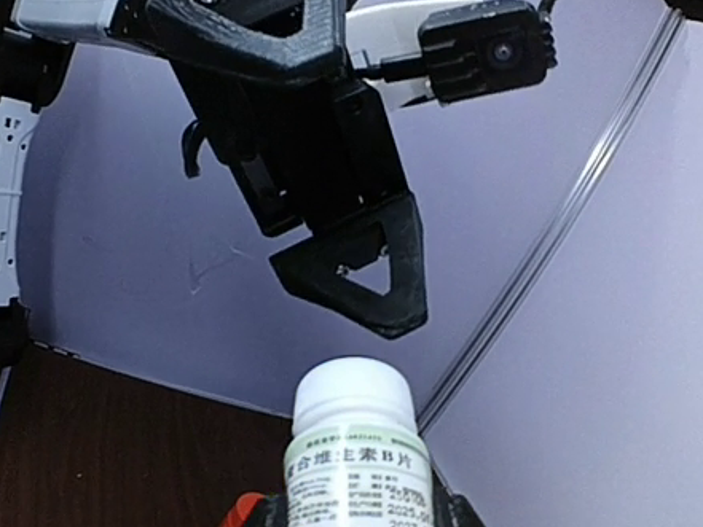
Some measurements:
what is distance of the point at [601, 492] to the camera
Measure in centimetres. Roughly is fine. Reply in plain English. I'd say 68cm.
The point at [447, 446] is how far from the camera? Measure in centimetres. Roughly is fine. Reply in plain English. About 96cm.
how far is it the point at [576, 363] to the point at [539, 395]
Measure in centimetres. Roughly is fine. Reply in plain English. Looks like 8cm.
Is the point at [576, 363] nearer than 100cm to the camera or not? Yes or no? Yes.
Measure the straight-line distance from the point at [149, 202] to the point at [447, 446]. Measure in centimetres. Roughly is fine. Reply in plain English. 67cm
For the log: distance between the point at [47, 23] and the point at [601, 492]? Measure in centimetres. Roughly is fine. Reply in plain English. Approximately 86cm.
